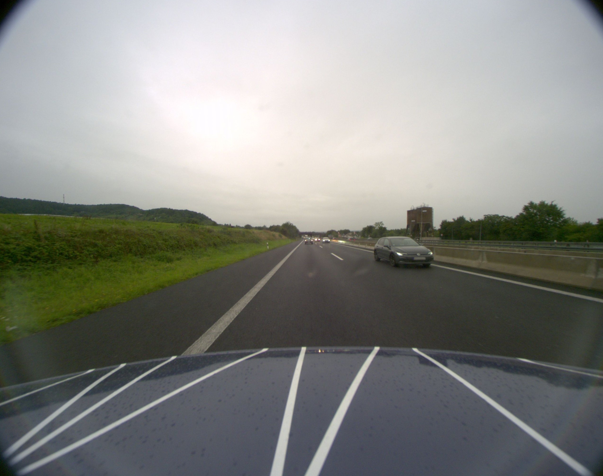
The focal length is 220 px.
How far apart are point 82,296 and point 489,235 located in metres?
102

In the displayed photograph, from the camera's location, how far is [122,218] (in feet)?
71.1

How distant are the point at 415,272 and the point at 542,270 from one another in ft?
12.5

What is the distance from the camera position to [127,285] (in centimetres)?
832

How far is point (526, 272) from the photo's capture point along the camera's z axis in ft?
23.4

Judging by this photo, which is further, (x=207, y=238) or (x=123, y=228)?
(x=207, y=238)

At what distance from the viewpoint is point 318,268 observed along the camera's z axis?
11.3 metres

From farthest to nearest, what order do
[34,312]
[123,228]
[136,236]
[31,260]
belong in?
[123,228] → [136,236] → [31,260] → [34,312]

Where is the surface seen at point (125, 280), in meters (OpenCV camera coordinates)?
(-7.31, 1.75, 9.06)

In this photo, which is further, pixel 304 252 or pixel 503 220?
pixel 503 220

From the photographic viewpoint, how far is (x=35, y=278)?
7.13 metres

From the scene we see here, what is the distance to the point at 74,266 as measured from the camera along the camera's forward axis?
897 cm

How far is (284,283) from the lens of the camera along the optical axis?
26.0 feet

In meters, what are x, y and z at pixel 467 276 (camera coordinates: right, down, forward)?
(6.35, 1.47, 8.21)

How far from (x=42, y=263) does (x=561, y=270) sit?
17.1 m

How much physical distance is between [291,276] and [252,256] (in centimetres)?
1149

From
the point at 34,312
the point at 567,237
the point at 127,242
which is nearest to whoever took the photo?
the point at 34,312

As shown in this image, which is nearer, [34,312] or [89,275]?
[34,312]

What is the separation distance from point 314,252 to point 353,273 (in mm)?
13124

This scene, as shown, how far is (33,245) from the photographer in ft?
27.2

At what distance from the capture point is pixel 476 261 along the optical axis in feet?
30.4

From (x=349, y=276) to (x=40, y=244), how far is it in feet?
40.1

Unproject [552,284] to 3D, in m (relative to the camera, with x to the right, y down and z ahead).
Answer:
(7.31, 1.36, 6.21)
